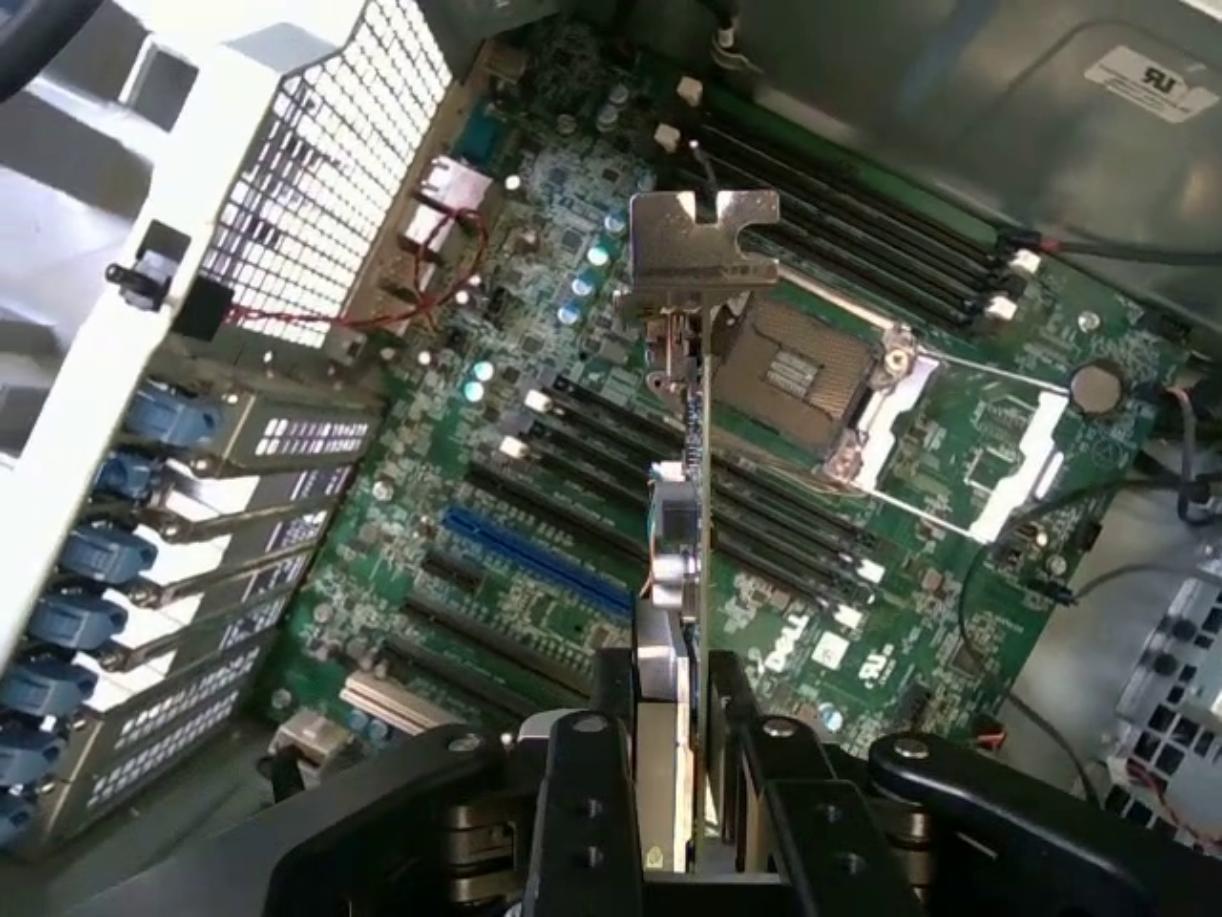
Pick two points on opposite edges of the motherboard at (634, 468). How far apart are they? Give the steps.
Physical size ≈ 29.7 cm
Edges: (378, 342), (1024, 660)
Size in the image = √((1024 - 378)² + (660 - 342)²) = 720 px
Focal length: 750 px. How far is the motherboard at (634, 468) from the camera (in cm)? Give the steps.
Distance = focal length · physical size / size in the image = 750 · 29.7 / 720 = 30.9 cm
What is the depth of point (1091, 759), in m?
0.322
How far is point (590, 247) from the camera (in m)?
0.309
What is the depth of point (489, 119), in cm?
30.3
